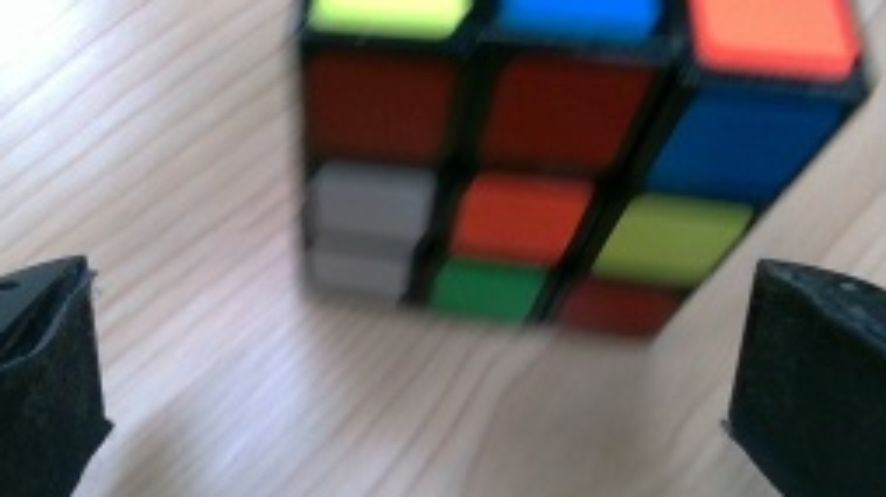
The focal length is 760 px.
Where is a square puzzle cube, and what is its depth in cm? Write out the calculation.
Location: (583, 75)
Edge pixels: (302, 99), (863, 99)
Size in the image = 863 − 302 = 561 px
Actual size ≈ 5.4 cm
Depth = focal length × actual size / size in the image = 760 × 5.4 / 561 = 7.3 cm
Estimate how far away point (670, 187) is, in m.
0.086
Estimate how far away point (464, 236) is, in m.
0.101
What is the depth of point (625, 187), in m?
0.087
